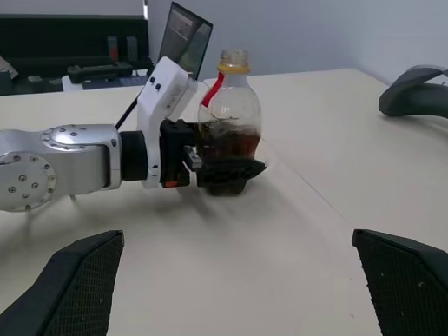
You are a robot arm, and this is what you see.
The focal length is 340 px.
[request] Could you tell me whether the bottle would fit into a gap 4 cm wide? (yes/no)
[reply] no
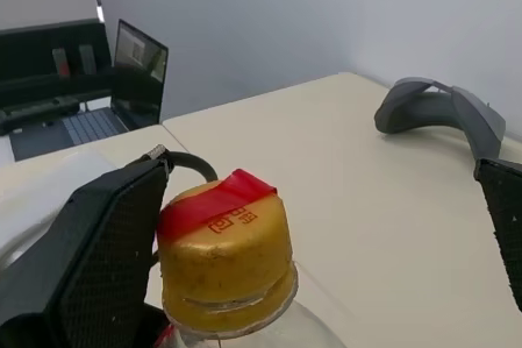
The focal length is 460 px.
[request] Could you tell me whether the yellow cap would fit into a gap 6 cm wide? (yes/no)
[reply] yes
